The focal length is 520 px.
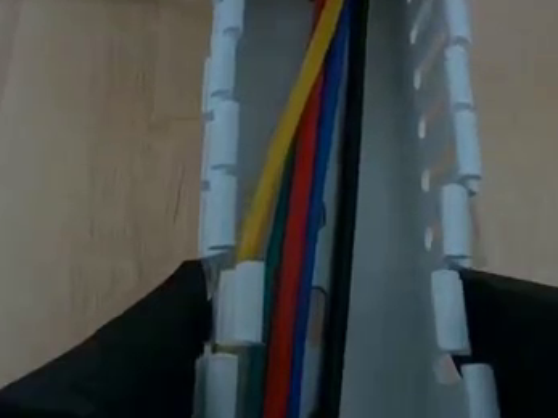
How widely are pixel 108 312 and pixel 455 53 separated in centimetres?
9.4

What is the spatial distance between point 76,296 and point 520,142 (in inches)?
4.56

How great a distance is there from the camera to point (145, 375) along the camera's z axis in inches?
2.49

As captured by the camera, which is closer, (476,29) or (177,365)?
(177,365)

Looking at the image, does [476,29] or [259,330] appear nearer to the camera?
[259,330]

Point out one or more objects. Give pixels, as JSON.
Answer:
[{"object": "cables", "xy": [301, 229]}]

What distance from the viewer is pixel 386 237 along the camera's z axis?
11.9cm

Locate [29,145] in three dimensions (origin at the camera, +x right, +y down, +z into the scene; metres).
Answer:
(-0.064, -0.016, 0.133)

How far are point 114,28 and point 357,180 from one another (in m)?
0.083

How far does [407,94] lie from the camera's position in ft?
0.419

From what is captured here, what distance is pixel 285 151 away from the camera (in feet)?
0.348

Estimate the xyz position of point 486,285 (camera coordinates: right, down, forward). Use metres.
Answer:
(0.033, 0.012, 0.082)

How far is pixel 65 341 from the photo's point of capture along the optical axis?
0.117 m

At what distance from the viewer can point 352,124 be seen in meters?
0.117

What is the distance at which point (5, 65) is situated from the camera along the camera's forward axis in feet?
0.463

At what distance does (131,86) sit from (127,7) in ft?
0.087

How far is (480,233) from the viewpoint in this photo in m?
0.125

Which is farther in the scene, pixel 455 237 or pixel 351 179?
pixel 351 179
